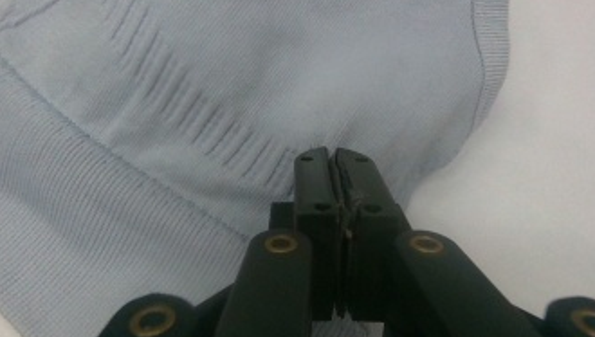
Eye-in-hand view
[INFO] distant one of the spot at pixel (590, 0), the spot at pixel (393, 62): spot at pixel (590, 0)
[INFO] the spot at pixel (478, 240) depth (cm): 13.1
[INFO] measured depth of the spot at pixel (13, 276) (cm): 10.8
